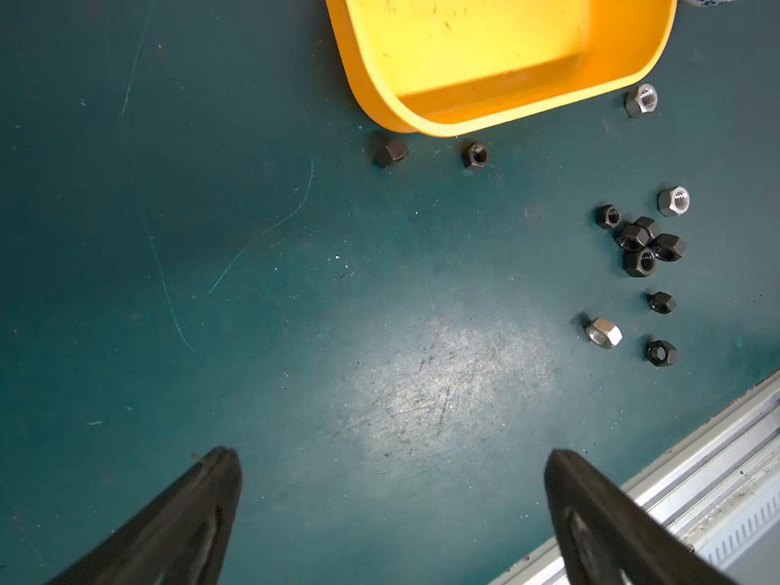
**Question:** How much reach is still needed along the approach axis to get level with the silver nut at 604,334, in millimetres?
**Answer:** 165

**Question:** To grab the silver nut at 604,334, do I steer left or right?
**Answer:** right

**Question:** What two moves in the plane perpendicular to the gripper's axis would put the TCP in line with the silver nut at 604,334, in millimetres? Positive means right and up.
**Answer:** (177, -71)

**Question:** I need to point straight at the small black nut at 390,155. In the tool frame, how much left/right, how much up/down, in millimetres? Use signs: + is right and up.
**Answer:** (-2, 61)

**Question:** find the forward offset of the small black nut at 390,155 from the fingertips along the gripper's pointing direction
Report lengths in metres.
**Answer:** 0.17

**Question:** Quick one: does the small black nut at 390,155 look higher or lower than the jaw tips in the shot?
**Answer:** higher

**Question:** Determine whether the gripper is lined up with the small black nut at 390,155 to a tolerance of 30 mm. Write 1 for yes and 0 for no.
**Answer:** 0

